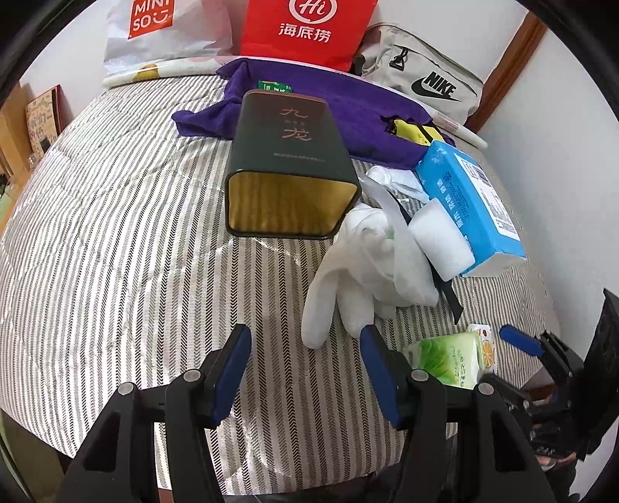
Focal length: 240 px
1. please estimate depth for the dark tin box
I need it in centimeters.
12.2
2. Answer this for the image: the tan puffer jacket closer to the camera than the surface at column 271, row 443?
not found
3. Any green tissue packet in view?
yes
